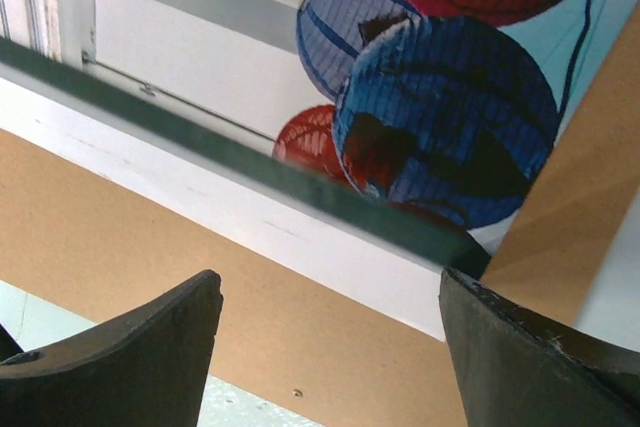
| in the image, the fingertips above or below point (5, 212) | below |
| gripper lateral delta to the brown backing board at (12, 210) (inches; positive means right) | -7 |
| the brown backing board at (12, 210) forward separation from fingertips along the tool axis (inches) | 3 |
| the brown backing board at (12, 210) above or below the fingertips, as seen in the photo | above |
